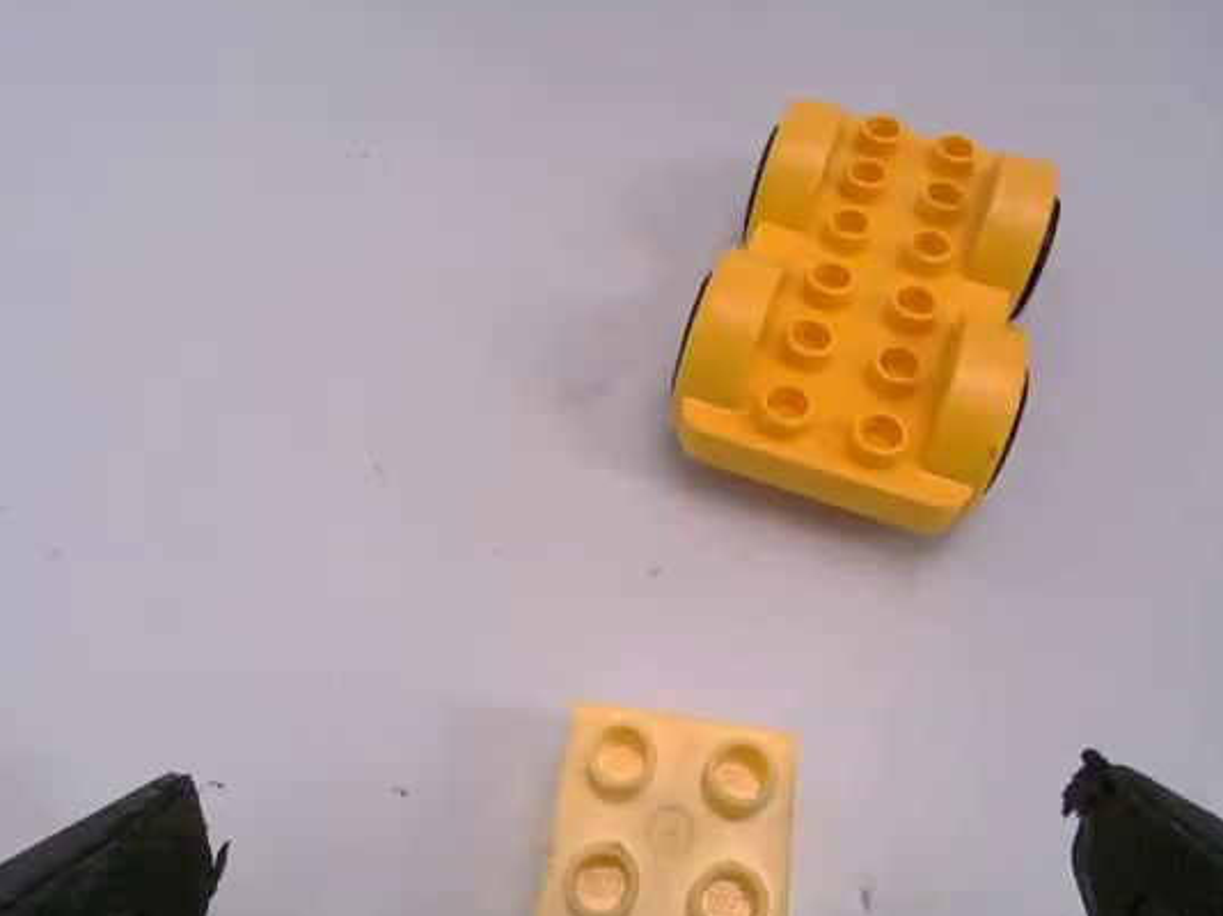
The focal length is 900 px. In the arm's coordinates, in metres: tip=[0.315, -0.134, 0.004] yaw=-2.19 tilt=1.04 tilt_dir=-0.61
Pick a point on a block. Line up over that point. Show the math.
Block: pixel (663, 912)
Spot straight below the gripper: (648, 863)
Error right in the picture ≈ 0.002 m
Error up in the picture ≈ -0.006 m
Picture right, in the arm's axes = (cos(yaw), sin(yaw)) = (cos(-2.19), sin(-2.19)) = (-0.580, -0.814)
Picture up, in the arm's axes = (-sin(yaw), cos(yaw)) = (0.814, -0.580)
Move = error right · picture right + error up · picture up = 0.002 · (-0.580, -0.814) + (-0.006) · (0.814, -0.580) = (-0.006, 0.002) m
Target = tip + move = (0.315, -0.134) + (-0.006, 0.002) = (0.309, -0.132) m
Length of the move = √((-0.006)² + 0.002²) = 0.006 m
Lined up already (within 0.02 m)? 0.006 < 0.02, so yes
